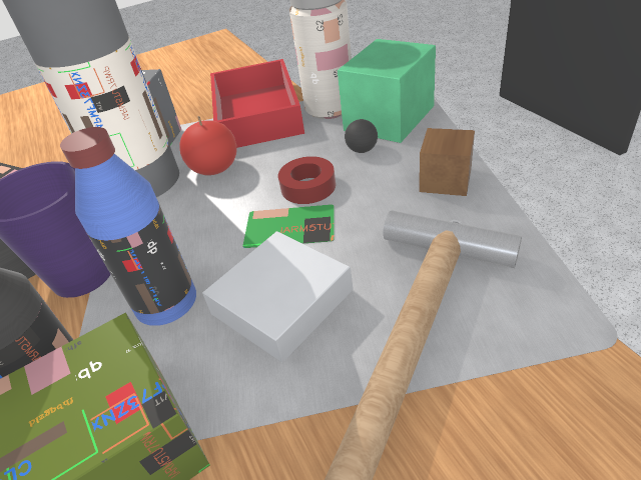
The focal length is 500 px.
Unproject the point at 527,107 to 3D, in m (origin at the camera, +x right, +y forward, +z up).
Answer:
(0.920, 2.210, 0.590)

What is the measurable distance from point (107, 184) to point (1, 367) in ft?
0.42

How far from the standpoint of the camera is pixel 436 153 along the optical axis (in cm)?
46.0

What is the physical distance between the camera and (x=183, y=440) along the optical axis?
285 mm

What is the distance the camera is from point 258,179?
54.6 centimetres

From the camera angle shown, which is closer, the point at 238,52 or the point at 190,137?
the point at 190,137

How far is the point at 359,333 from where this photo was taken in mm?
375

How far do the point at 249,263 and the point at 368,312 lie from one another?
10.4 cm

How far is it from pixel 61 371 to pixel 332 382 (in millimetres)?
173

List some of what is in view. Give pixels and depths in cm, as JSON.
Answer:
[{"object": "box", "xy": [279, 294], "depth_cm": 37.7}, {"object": "cup", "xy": [49, 229], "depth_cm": 38.5}, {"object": "card", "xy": [291, 224], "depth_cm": 48.0}]

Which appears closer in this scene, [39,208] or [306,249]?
[306,249]

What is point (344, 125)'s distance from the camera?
0.59 metres

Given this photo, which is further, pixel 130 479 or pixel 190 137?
pixel 190 137

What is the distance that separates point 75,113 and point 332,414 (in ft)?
1.19

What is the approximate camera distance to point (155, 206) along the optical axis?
1.172 ft

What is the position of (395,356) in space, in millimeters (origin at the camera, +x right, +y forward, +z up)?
(49, 327, -77)

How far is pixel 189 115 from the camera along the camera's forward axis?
683mm

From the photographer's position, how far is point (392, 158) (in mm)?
544
